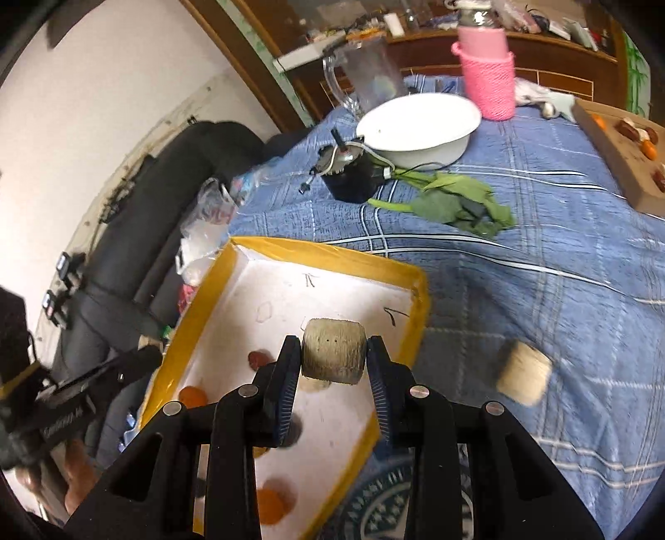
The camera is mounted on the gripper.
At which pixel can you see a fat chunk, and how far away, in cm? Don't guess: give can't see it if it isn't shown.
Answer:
<333, 350>, 11.4 centimetres
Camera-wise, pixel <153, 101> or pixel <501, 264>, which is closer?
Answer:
Pixel <501, 264>.
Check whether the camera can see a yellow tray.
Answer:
Yes.
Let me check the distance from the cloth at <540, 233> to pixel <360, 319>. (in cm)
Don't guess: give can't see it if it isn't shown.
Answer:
18.0 centimetres.
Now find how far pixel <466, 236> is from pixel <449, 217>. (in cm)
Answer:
3.3 centimetres.
